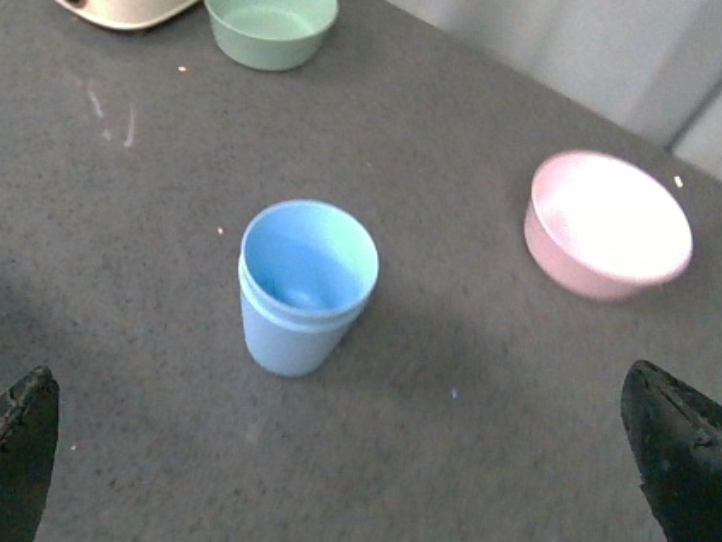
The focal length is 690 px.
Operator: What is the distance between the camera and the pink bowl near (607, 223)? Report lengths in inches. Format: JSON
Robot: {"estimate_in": 21.4}
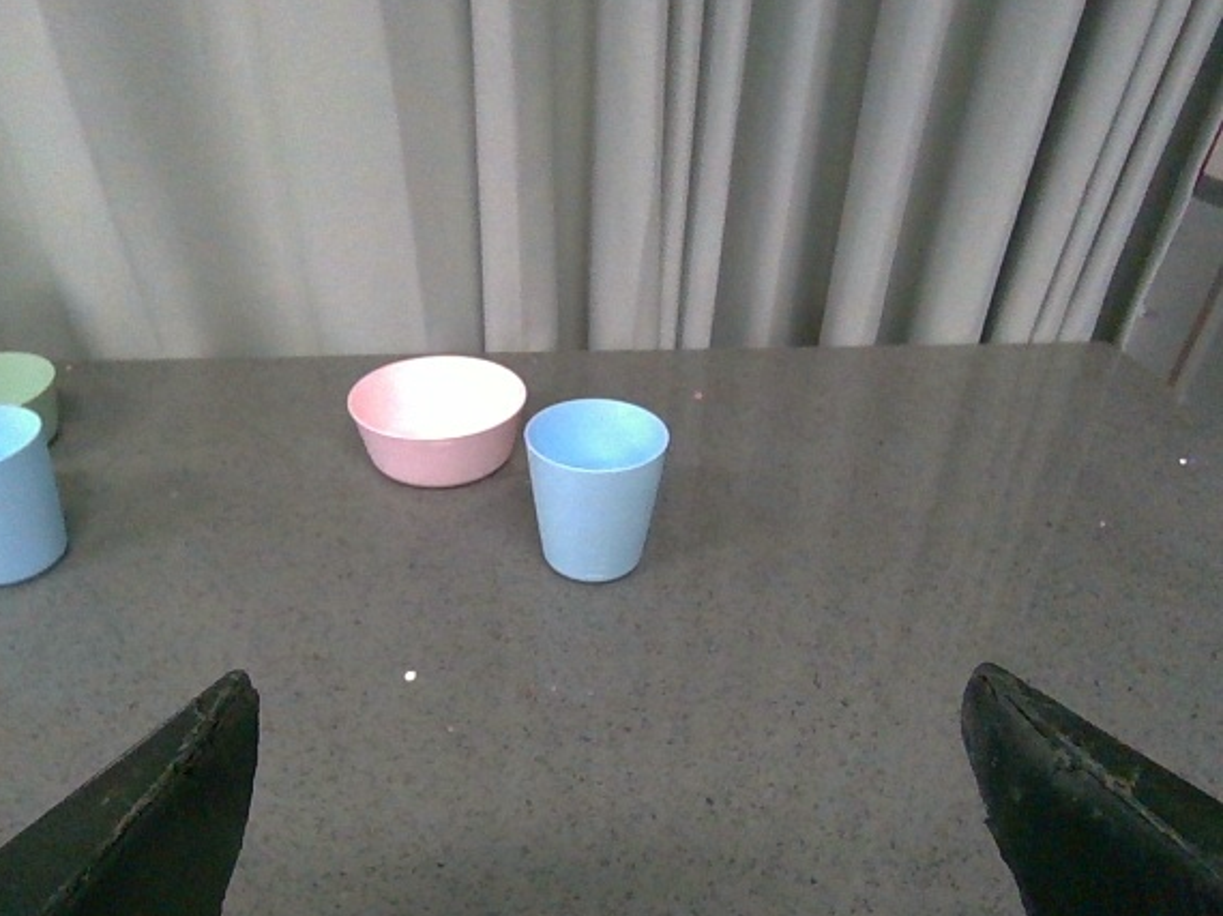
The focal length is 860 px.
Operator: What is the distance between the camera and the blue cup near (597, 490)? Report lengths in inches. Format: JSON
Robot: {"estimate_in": 17.0}
